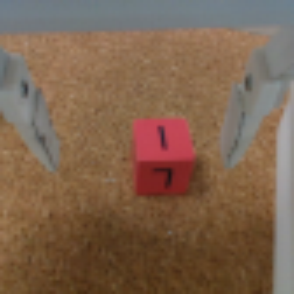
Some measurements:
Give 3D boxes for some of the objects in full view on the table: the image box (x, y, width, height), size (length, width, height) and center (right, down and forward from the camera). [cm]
red cube: [133, 119, 63, 77]; [3.6, 3.3, 3.7]; [0.9, 0.8, 23.5] cm

